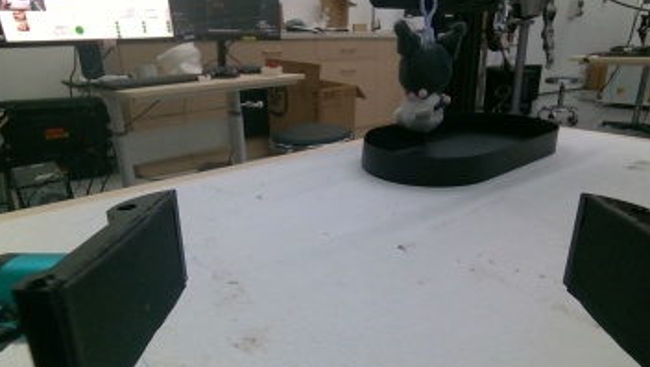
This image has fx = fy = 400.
the monitors at pixel (x=72, y=2) distance to camera: 143 cm
the spot at (x=207, y=277) observed depth: 25 cm
depth margin the spot at (x=189, y=4) over the spot at (x=553, y=229): 144 cm
the spot at (x=218, y=323) depth: 21 cm
Euclidean distance the spot at (x=248, y=139) to the monitors at pixel (x=72, y=2): 137 cm
further back: the spot at (x=613, y=109) or the spot at (x=264, y=48): The spot at (x=613, y=109)
the spot at (x=248, y=139) z distance from camera: 270 cm
